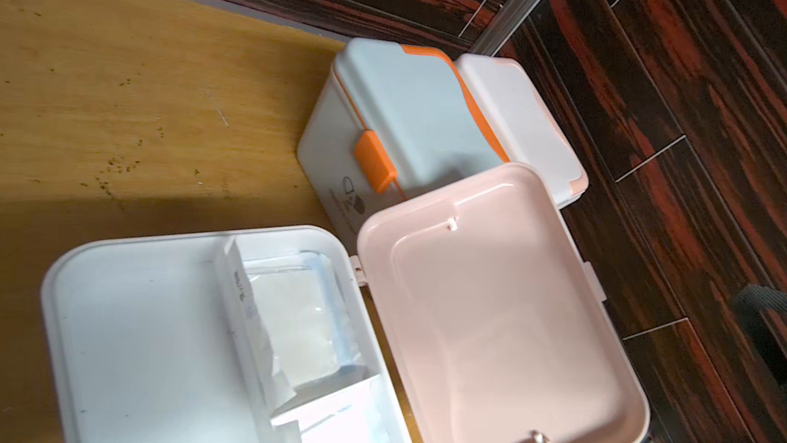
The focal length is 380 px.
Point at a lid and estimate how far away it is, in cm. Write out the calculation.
Location: (529, 403)
Edge pixels: (402, 378), (602, 296)
Size in pixels = √((602 - 402)² + (378 - 296)²) = 216 px
Physical size ≈ 16.2 cm
Depth = focal length × physical size / size in pixels = 380 × 16.2 / 216 = 28.5 cm
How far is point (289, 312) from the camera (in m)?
0.253
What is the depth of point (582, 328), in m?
0.299
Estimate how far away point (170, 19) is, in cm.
41.9
